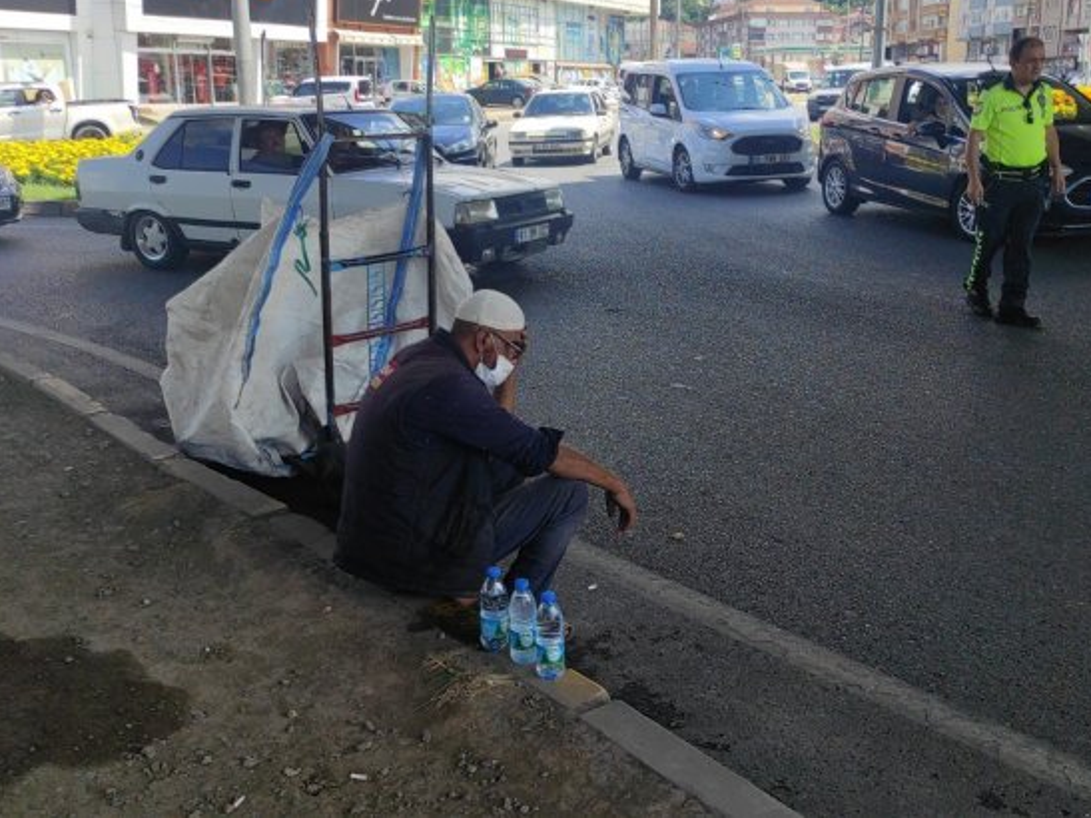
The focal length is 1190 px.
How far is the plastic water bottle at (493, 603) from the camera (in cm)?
382.4
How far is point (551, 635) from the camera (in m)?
3.69
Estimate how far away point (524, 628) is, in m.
3.76
